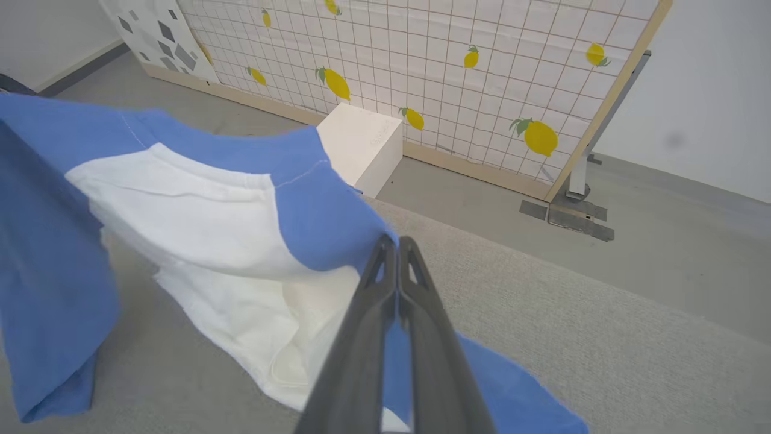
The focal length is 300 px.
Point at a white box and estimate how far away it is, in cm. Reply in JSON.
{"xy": [359, 133], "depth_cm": 81.6}
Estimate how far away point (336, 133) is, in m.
0.82
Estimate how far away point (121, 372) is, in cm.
29.1
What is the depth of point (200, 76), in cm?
114.6
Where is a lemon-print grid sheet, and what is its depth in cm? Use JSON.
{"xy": [494, 71], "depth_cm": 62.1}
